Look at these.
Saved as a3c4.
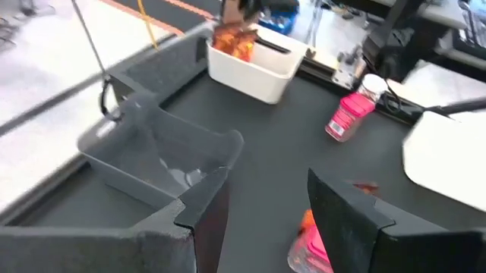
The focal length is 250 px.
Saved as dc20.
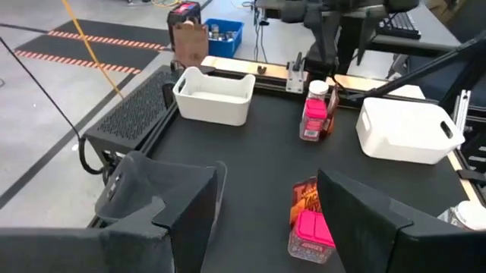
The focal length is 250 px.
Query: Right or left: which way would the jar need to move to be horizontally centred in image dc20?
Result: Left
